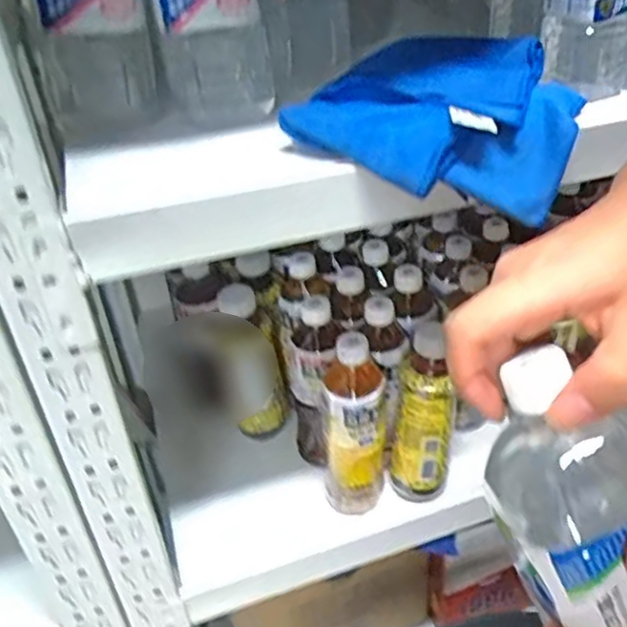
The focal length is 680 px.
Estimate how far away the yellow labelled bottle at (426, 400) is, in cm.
71.7
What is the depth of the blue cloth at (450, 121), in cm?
53.9
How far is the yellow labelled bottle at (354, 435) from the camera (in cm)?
70.4
